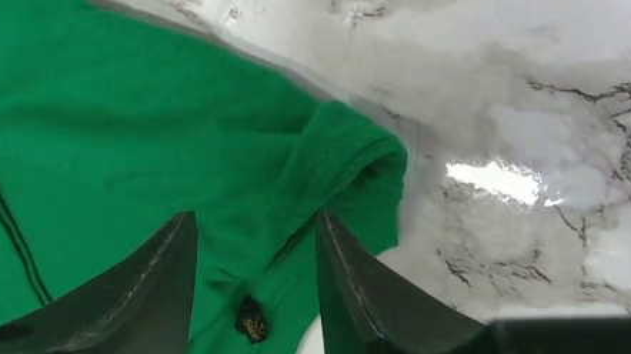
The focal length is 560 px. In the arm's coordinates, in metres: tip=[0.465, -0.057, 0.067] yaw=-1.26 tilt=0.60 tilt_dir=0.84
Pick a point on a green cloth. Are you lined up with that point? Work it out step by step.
Green cloth: at (14, 130)
Spot straight below the gripper: (289, 182)
Offset right in the image ≈ -0.111 m
Offset up in the image ≈ 0.005 m
Image right, in the arm's axes = (cos(yaw), sin(yaw)) = (cos(-1.26), sin(-1.26)) = (0.306, -0.952)
Image up, in the arm's axes = (-sin(yaw), cos(yaw)) = (0.952, 0.306)
Move = offset right · image right + offset up · image up = -0.111 · (0.306, -0.952) + 0.005 · (0.952, 0.306) = (-0.029, 0.107) m
Goal = tip + move = (0.465, -0.057) + (-0.029, 0.107) = (0.436, 0.050) m
Length of the move = √((-0.029)² + 0.107²) = 0.111 m
Lined up (within 0.02 m)? 0.111 ≥ 0.02, so no
